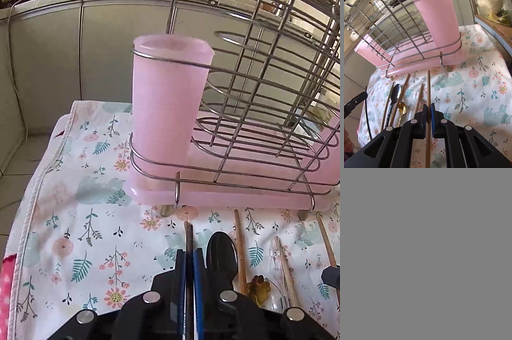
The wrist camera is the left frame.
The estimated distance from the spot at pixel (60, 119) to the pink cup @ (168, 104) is 26.5 centimeters.
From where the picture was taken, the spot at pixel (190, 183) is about 21.8 centimeters away.
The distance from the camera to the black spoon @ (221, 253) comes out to 18.8 centimeters.
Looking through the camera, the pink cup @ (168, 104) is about 15.7 centimeters away.
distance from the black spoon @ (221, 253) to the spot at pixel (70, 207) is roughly 16.8 centimeters
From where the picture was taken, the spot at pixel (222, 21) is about 75.4 centimeters away.
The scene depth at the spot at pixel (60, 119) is 33.5 centimeters.
